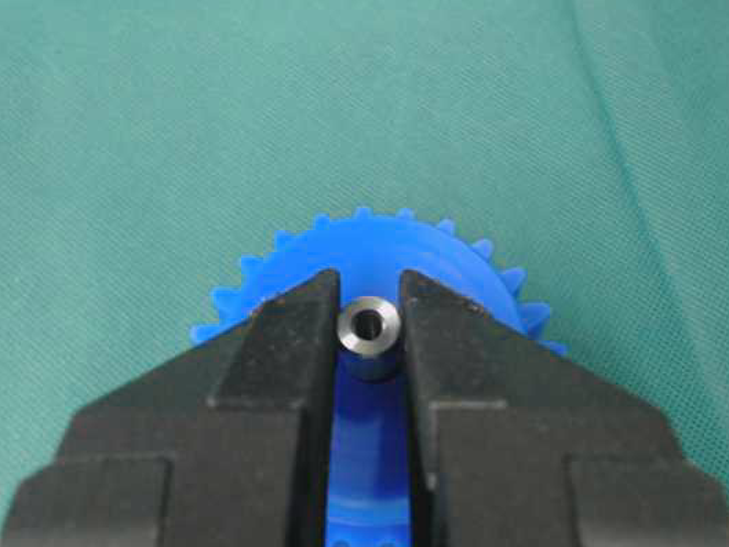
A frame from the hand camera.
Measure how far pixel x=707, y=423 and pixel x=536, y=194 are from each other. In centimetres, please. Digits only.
7.1
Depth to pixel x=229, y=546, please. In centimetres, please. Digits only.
7.8
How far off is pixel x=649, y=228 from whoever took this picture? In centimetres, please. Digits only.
23.2
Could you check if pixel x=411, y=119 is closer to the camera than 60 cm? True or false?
True
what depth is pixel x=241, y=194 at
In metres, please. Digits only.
0.238
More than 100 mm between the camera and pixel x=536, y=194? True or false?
True
